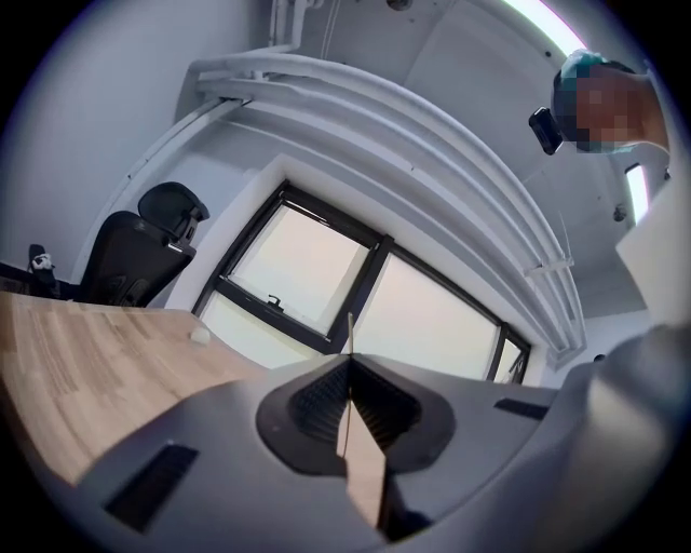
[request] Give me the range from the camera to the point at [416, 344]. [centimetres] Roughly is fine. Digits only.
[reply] 112
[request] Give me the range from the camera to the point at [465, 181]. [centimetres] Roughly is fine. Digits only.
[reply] 68
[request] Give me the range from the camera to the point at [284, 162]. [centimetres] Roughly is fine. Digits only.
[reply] 89
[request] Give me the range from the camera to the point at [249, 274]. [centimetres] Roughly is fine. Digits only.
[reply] 96
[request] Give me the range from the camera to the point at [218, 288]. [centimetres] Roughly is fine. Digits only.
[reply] 85
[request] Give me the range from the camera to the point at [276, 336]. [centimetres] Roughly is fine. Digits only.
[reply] 91
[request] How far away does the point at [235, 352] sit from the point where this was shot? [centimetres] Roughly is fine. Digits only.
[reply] 53
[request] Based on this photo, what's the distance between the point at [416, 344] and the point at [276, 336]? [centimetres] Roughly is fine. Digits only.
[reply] 98
